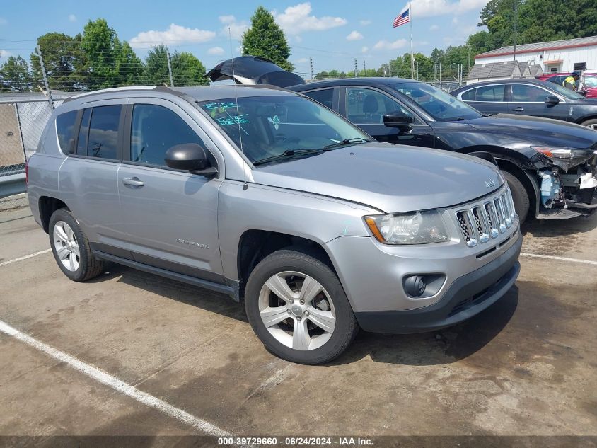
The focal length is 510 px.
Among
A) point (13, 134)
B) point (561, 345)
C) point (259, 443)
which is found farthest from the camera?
point (13, 134)

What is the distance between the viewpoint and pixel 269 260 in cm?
332

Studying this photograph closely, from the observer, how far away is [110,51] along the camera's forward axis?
2988 cm

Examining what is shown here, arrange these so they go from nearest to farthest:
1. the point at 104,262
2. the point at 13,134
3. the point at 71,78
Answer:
the point at 104,262 < the point at 13,134 < the point at 71,78

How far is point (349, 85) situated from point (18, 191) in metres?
7.09

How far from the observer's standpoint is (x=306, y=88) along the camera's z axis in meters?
7.04

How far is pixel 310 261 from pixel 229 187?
32.3 inches

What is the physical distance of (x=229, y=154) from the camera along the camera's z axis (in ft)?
11.7

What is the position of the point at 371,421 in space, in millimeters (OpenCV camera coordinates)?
(399, 1076, 2765)

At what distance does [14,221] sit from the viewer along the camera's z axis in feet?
28.4

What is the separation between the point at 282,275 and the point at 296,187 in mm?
583

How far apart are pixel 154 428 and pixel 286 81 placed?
7.15 metres

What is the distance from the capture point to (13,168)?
33.5 ft

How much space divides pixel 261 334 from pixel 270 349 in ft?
0.41

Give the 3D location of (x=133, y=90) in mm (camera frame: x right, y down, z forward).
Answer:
(-1431, -1152, 4396)

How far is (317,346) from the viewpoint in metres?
3.31

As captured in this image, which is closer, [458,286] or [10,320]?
[458,286]

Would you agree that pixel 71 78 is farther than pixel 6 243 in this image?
Yes

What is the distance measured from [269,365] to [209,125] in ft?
5.78

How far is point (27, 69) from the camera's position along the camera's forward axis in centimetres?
1762

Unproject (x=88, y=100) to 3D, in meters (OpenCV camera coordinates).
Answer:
(-2.02, -1.18, 4.88)

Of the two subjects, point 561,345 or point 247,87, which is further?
point 247,87

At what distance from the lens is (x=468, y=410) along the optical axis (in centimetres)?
279
